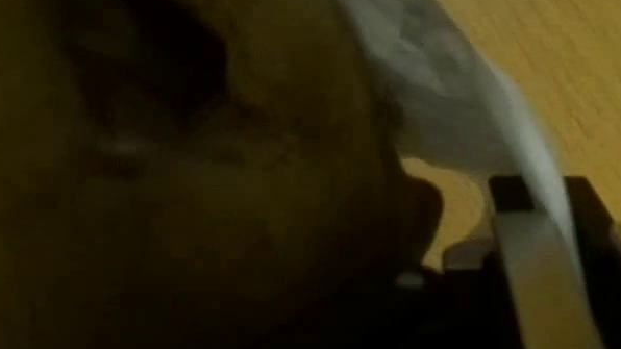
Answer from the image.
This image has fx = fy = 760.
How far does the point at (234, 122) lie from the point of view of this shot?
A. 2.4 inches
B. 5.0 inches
B
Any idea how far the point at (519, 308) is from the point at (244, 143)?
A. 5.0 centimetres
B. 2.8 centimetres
A
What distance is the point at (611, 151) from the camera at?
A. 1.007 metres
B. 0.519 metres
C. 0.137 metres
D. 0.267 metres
D
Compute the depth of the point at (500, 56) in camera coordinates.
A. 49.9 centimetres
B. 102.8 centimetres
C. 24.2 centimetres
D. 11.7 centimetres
C
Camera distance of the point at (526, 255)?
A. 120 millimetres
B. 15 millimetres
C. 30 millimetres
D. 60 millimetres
A
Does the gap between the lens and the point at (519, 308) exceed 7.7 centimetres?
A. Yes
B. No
A
